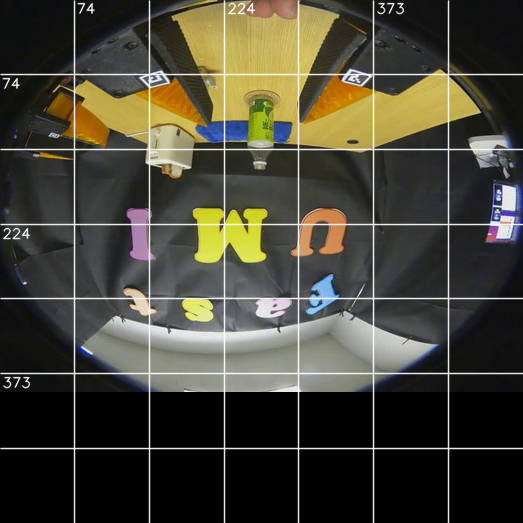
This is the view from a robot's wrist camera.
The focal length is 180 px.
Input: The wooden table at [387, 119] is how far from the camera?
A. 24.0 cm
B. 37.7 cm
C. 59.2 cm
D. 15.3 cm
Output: B.
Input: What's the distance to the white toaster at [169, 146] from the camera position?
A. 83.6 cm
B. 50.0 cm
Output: B.
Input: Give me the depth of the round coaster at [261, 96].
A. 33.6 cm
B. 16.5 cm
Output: A.
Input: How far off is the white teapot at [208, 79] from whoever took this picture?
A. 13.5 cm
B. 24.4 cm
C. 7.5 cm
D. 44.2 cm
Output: B.
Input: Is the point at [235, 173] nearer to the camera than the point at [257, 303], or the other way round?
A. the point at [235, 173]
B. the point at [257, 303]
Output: A.
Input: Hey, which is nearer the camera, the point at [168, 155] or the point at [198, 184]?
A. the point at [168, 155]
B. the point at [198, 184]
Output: A.
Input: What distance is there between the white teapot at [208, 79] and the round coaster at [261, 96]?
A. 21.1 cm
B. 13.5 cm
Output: B.
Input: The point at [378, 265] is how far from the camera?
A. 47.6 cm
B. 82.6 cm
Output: B.
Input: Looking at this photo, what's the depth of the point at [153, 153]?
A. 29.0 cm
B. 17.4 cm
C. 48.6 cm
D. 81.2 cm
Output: C.
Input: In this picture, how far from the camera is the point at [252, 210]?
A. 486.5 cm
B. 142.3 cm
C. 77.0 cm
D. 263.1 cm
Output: C.
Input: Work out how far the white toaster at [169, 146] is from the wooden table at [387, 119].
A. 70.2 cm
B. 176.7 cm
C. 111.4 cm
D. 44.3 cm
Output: A.
